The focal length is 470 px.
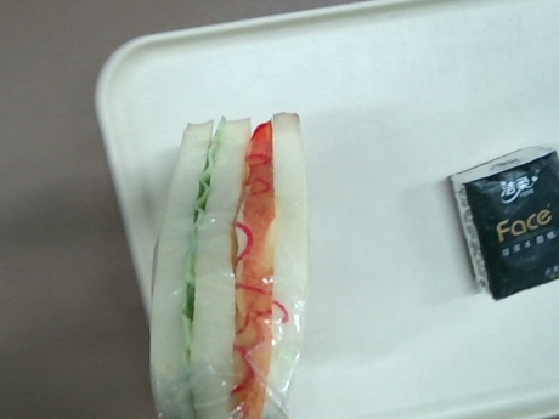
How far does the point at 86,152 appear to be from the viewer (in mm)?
266

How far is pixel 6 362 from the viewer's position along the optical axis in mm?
285

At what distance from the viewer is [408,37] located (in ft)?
0.87

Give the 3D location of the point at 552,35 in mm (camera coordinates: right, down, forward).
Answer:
(157, -100, 270)

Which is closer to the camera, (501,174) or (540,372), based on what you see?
(501,174)

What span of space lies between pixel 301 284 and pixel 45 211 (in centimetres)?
19.9

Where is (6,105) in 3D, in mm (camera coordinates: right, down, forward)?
(-148, -57, 258)

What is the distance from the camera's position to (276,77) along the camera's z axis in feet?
0.87

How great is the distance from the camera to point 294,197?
139 mm

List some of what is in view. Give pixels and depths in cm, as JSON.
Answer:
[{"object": "cream tray", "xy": [406, 95], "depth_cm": 27.1}, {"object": "sandwich", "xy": [230, 301], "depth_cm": 12.4}, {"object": "small black packet", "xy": [515, 222], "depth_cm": 26.6}]

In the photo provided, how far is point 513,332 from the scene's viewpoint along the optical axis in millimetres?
302

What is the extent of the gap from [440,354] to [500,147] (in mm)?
136

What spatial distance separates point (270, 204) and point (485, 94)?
7.71 inches

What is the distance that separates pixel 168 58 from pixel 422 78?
0.14 metres

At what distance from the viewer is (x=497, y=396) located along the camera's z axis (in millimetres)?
310

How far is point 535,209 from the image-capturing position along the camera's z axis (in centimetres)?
26.6

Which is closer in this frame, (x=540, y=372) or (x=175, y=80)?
(x=175, y=80)

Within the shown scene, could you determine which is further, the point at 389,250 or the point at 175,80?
the point at 389,250
